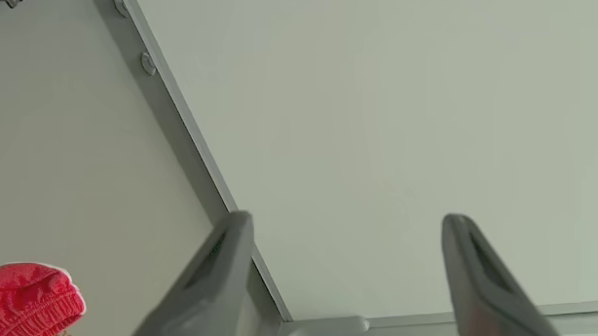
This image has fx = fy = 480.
### Answer this for the image: the spot at pixel (x=121, y=306) closer to the camera than the spot at pixel (x=20, y=131)? Answer yes or no.
no

### I'd like the distance from the camera to the spot at pixel (x=375, y=307). I need it in centimeters.
about 89.6 cm

### which is nearer, the spot at pixel (x=411, y=67) or the spot at pixel (x=273, y=199)
the spot at pixel (x=411, y=67)

### If I'm looking through this camera, how far away is the spot at pixel (x=403, y=315)? I need it in centimeters.
about 89.2 cm

### Could you estimate how far the spot at pixel (x=305, y=155) is from the camera? I need it in centimeters.
about 75.3 cm

